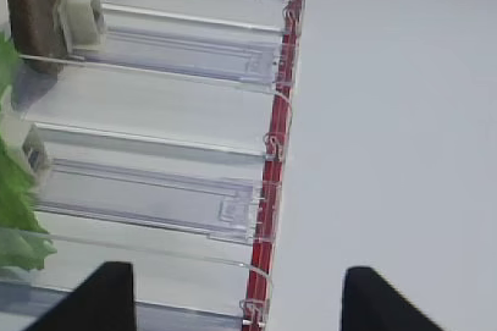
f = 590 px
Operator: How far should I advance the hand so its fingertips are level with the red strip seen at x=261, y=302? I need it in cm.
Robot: 15.4 centimetres
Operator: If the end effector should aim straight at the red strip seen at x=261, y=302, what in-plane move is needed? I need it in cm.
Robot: 0.9 centimetres to the right / 10.6 centimetres down
